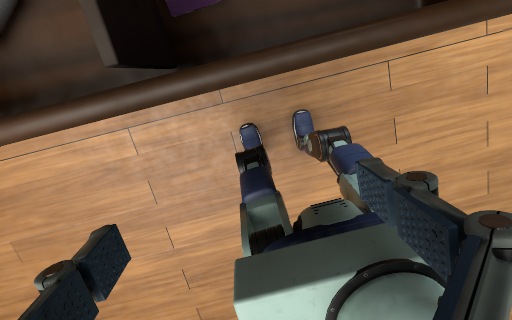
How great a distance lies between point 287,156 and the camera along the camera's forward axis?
1410mm

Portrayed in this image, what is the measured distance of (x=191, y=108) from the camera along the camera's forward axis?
132.1cm

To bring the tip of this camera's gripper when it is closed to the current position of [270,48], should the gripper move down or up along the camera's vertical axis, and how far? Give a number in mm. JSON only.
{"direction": "up", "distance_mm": 89}

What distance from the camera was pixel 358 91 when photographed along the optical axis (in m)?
1.34

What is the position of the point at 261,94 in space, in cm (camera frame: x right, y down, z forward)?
(2.5, -29.3, 132.0)

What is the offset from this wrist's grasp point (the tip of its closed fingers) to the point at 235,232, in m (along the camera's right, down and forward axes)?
(-0.096, 0.343, 1.344)

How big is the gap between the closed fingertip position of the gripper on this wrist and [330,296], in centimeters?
20.8

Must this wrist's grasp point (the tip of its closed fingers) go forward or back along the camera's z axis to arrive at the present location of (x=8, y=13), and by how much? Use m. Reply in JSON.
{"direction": "forward", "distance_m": 0.134}

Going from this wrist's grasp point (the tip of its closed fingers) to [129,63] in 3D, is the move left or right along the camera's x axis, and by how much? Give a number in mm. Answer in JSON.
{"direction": "left", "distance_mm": 74}

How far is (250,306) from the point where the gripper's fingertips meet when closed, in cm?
19.3

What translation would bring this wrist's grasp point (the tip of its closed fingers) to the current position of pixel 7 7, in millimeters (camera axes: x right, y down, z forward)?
(-242, -183, 128)

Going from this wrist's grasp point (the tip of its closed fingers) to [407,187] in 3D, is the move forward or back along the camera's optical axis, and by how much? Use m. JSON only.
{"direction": "back", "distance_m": 0.045}

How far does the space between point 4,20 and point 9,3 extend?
0.062 feet

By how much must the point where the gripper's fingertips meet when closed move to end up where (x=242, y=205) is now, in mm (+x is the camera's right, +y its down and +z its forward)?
(-22, 75, 506)

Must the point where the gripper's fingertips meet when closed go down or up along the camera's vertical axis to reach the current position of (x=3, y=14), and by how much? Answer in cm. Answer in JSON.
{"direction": "up", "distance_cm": 17.7}

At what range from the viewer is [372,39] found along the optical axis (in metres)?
0.16

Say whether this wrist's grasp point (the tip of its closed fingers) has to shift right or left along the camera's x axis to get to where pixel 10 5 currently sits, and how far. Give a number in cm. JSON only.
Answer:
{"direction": "left", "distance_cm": 24.0}

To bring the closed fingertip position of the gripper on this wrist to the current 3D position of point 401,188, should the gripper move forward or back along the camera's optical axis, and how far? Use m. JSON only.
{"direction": "back", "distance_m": 0.045}
